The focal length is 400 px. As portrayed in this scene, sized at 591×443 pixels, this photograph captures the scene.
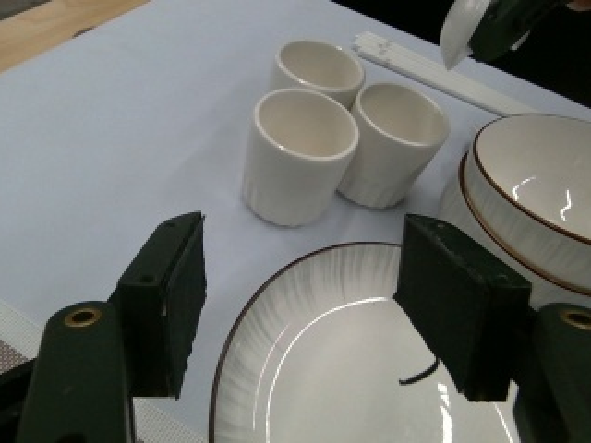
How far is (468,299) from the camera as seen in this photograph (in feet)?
0.255

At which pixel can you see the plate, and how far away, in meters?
(320, 370), 0.200 meters

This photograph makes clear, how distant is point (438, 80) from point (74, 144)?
1.150 ft

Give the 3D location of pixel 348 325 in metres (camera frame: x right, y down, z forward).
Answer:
(0.028, 0.056, 0.217)

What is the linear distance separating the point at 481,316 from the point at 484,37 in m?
0.178

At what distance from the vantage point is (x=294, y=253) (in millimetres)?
257

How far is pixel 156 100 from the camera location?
1.029 ft

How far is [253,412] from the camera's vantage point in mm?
175

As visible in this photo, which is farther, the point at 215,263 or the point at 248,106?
the point at 248,106

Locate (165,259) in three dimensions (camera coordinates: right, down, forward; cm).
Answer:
(-2.5, 0.7, 7.6)

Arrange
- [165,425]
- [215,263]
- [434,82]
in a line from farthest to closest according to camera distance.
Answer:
1. [434,82]
2. [215,263]
3. [165,425]

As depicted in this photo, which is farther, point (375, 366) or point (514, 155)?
point (514, 155)

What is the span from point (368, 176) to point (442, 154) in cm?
12.2

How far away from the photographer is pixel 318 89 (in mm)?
252

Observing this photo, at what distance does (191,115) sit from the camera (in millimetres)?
312

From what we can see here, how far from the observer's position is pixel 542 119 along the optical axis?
26.0 centimetres

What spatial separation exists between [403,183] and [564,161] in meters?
0.098

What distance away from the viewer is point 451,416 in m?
0.208
